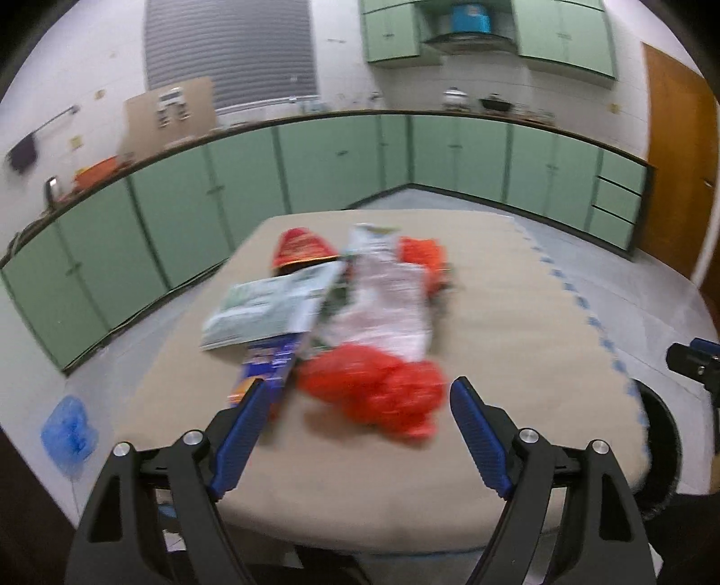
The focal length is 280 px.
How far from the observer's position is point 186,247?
4.034 feet

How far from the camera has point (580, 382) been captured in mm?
204

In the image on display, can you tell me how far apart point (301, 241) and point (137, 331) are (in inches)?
49.82

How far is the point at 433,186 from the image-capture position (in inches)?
89.62

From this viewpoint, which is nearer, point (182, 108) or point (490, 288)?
point (490, 288)

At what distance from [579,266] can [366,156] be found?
1.675 metres

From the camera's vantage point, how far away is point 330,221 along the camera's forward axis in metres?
0.539

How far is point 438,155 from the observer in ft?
6.736

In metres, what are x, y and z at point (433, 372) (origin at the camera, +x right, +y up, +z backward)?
(0.056, -0.051, -0.202)

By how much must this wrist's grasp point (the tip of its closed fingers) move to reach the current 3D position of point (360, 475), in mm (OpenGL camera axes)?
(1, -88, -43)

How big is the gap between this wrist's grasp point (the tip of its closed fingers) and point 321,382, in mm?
64

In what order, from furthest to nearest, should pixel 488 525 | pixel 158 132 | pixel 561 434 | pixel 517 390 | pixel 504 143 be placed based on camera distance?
pixel 504 143 → pixel 158 132 → pixel 517 390 → pixel 561 434 → pixel 488 525

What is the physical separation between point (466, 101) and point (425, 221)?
227.5 centimetres

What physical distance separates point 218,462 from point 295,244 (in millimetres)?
365

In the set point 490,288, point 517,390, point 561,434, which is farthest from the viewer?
point 490,288

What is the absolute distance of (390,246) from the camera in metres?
0.261

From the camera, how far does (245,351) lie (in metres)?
0.277

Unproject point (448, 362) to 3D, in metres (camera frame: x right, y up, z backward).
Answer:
(0.083, -0.054, -0.248)

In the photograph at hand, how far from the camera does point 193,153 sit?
1034 mm

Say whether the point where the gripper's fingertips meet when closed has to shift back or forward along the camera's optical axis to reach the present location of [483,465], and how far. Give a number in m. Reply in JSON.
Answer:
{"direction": "back", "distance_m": 0.058}

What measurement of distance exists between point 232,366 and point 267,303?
7.9 centimetres

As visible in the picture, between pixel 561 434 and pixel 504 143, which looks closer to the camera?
pixel 561 434

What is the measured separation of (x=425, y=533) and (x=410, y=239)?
1.114 feet

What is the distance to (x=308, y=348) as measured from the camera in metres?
0.241

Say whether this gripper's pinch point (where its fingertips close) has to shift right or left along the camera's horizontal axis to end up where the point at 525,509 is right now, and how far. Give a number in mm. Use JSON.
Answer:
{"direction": "right", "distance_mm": 40}

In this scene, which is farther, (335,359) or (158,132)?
(158,132)

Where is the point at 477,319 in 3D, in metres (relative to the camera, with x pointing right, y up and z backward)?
(0.131, -0.016, -0.291)
